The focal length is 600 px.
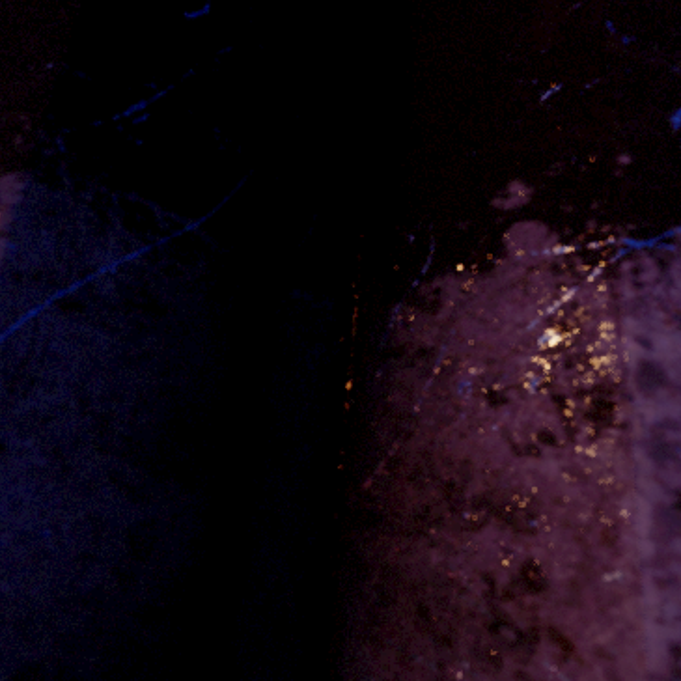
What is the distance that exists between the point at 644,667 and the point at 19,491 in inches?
14.4

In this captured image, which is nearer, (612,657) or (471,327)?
(612,657)

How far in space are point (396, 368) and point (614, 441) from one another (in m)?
0.16

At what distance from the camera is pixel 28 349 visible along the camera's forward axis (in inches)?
14.9

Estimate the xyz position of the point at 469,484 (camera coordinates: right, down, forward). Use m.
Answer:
(0.08, 0.09, 0.42)

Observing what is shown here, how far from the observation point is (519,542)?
39 centimetres

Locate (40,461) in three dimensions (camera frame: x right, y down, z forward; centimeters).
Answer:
(-20, 8, 38)

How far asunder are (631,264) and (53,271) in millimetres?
385

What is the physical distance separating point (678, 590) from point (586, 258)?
200mm

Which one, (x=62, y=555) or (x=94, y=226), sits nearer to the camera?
(x=62, y=555)

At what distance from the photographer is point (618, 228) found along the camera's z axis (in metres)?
0.41

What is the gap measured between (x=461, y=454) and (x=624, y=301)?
14 centimetres

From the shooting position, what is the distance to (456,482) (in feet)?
1.40

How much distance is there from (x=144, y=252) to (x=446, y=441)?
266mm

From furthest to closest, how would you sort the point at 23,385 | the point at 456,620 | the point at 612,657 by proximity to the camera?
the point at 456,620 → the point at 23,385 → the point at 612,657

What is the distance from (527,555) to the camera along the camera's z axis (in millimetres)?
386

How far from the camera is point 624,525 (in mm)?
359

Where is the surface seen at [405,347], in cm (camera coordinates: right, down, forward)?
(5, 0, 48)

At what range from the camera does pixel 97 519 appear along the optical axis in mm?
399

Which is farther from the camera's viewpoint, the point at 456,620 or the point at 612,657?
the point at 456,620

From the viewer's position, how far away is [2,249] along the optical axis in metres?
0.37

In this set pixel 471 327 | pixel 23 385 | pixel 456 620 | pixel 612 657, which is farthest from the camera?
pixel 471 327

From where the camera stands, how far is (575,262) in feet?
1.37
